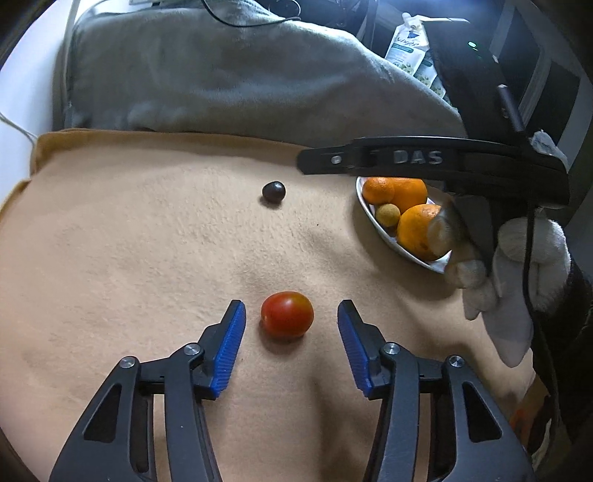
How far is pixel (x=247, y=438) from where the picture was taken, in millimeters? 91 millimeters.
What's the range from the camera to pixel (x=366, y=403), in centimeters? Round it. Its depth is about 12 centimeters.
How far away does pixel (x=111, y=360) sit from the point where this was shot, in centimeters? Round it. Approximately 9 centimeters.
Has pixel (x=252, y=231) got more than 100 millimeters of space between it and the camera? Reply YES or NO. YES
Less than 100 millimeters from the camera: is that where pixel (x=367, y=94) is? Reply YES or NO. NO
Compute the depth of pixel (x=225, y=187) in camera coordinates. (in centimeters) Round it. It's about 22 centimeters away.
